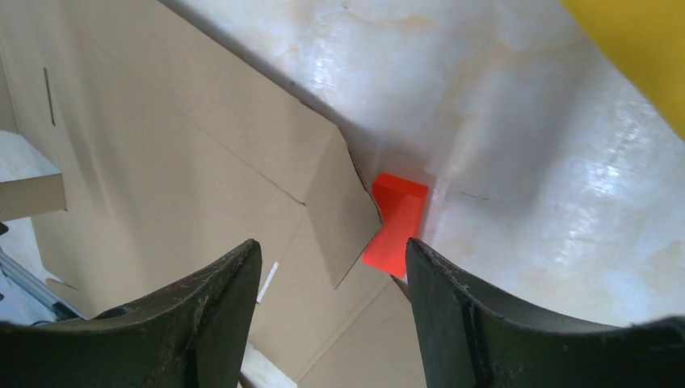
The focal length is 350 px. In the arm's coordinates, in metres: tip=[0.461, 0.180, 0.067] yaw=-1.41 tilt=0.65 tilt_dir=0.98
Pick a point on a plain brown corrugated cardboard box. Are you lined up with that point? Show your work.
Plain brown corrugated cardboard box: at (203, 165)
Going straight down, the gripper lands at: (367, 211)
Offset right in the image: about -0.131 m
Offset up in the image: about -0.004 m
Image right, in the arm's axes = (cos(yaw), sin(yaw)) = (cos(-1.41), sin(-1.41)) = (0.160, -0.987)
Image up, in the arm's axes = (-sin(yaw), cos(yaw)) = (0.987, 0.160)
Move = offset right * image right + offset up * image up = -0.131 * (0.160, -0.987) + (-0.004) * (0.987, 0.160) = (-0.025, 0.129) m
Goal = tip + move = (0.461, 0.180) + (-0.025, 0.129) = (0.436, 0.309) m
Length of the move = sqrt((-0.025)^2 + 0.129^2) = 0.131 m
Lined up (within 0.02 m)? 0.131 >= 0.02, so no
